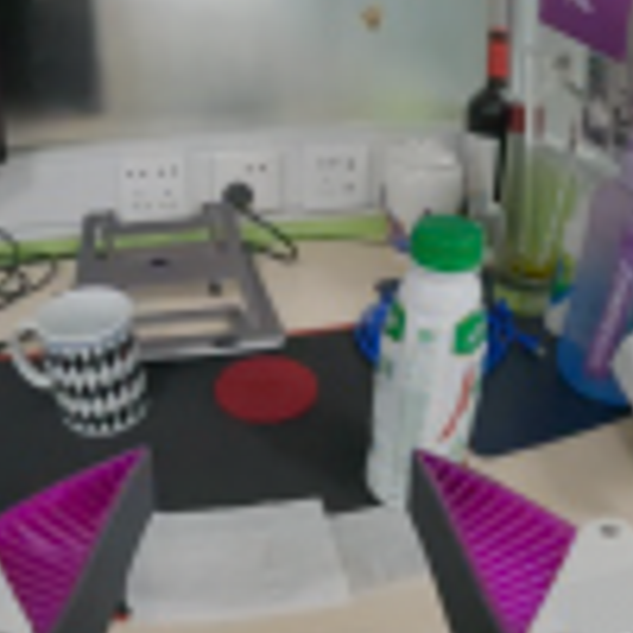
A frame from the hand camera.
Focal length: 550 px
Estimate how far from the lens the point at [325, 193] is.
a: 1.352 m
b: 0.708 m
b
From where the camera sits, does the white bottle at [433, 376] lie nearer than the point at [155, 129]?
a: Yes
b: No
a
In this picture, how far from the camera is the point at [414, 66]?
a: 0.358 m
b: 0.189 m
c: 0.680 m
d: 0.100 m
c
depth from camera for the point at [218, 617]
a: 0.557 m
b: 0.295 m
b
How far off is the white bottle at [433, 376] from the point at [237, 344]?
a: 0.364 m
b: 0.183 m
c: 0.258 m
c
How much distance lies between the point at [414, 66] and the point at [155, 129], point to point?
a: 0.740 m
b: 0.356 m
b
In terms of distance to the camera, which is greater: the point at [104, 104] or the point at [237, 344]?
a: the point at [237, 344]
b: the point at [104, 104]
b
